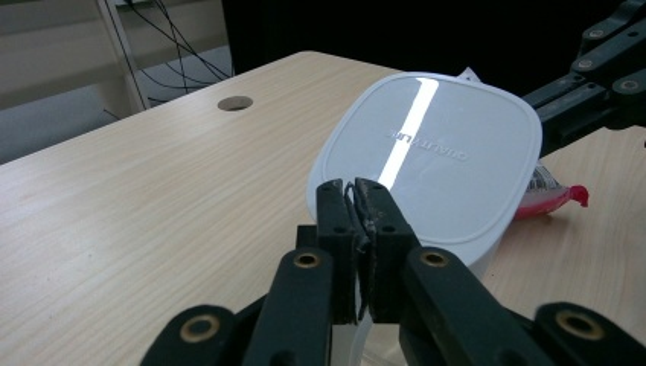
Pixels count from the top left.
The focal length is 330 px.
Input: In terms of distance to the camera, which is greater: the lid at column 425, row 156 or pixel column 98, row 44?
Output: pixel column 98, row 44
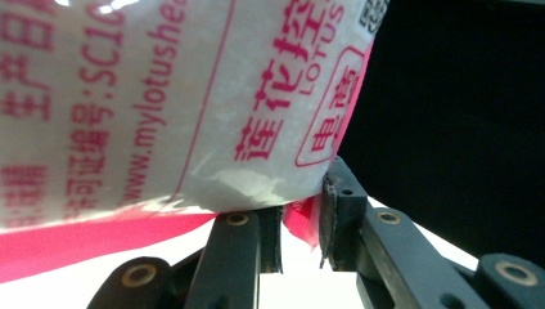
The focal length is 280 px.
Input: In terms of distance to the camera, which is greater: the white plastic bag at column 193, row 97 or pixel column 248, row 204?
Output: pixel column 248, row 204
